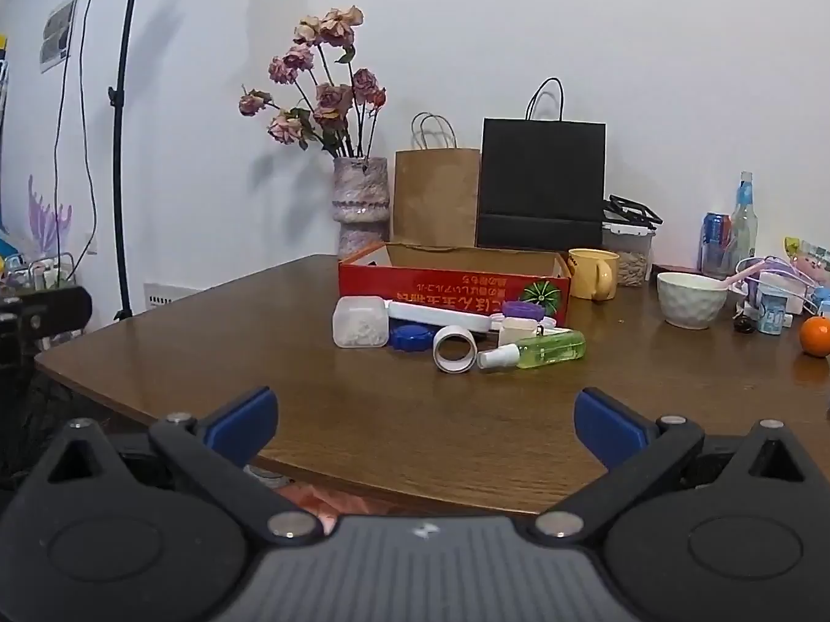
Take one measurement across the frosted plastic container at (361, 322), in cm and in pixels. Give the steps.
Real size: about 6.7 cm
Opposite edges: (332, 322), (388, 322)
Size in pixels = 388 - 332 = 56 px
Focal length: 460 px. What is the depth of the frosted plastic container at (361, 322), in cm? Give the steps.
Distance from the camera = focal length * real size / size in pixels = 460 * 6.7 / 56 = 55.0 cm
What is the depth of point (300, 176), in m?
1.158
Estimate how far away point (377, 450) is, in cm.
32.4
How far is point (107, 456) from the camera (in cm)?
6.1
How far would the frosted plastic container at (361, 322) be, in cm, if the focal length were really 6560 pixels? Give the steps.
Distance from the camera = focal length * real size / size in pixels = 6560 * 6.7 / 56 = 784.9 cm
